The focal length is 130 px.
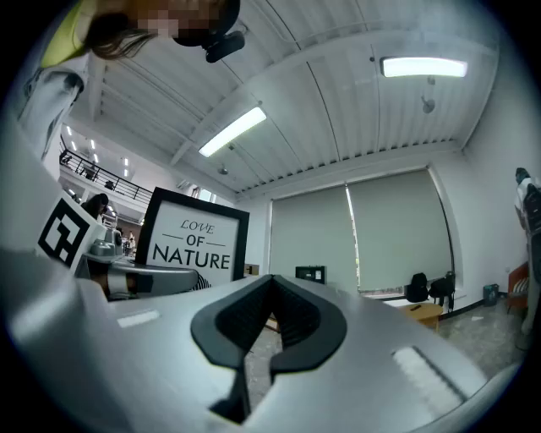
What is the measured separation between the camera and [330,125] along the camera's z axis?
5.108 feet

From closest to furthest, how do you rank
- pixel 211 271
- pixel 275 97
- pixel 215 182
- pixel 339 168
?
pixel 211 271, pixel 275 97, pixel 339 168, pixel 215 182

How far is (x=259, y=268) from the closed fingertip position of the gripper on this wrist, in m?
2.697

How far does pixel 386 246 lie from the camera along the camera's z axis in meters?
1.596

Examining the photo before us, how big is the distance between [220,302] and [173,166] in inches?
121.58

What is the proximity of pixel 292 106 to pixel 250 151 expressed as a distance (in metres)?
1.067

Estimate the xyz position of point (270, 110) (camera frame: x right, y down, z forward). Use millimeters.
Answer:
(-37, -1376, 1436)

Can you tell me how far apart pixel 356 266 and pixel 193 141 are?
3.313 m

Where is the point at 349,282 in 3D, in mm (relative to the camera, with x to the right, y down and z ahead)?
(1253, 1127, 1754)

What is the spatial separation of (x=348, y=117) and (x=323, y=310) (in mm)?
2183

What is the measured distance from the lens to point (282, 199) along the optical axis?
302.6cm

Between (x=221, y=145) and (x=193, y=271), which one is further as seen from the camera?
(x=221, y=145)

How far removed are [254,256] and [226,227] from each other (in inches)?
106.36

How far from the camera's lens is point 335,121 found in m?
1.483

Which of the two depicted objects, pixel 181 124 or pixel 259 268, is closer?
pixel 181 124

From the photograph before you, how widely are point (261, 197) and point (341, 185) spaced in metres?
1.859

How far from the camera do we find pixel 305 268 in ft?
5.133

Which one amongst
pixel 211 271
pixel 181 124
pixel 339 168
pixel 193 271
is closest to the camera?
pixel 193 271

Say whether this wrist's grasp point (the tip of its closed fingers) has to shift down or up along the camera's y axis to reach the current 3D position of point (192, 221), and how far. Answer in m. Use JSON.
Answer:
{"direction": "up", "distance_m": 0.040}

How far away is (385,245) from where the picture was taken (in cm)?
161.6

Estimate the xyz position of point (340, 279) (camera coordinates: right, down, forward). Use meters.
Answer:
(1.124, 1.107, 1.844)

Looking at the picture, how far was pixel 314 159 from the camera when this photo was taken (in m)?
2.248

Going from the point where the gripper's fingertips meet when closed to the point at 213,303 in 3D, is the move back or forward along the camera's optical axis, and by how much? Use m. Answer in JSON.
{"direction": "back", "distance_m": 0.045}

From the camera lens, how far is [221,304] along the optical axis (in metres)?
0.061

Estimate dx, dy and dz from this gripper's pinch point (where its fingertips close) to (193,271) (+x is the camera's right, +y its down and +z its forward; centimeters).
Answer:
(-9.7, 2.5, 3.8)

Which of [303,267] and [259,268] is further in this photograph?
[259,268]

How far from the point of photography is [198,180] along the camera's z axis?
8.674ft
